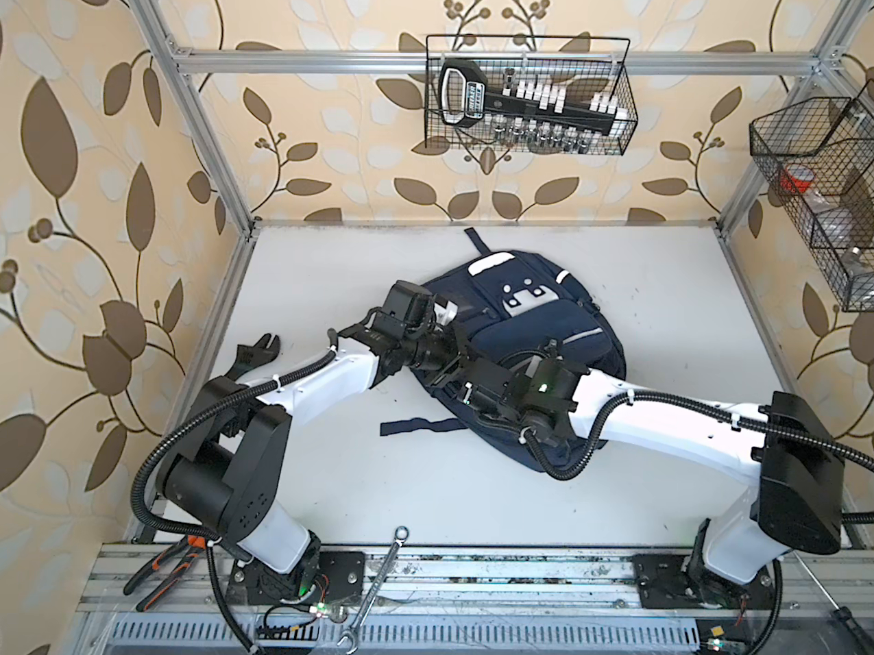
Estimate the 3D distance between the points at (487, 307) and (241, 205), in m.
0.666
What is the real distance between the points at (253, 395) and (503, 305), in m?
0.565
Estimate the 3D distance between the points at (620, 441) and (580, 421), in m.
0.046
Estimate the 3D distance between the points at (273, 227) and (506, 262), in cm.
58.5
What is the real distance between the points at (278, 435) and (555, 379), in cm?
29.7
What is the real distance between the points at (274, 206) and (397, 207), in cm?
30.4
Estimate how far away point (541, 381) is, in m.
0.573
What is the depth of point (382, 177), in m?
1.170
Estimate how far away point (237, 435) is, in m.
0.505
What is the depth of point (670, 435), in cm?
48.8
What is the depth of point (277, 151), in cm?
111.6
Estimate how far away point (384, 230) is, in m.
1.232
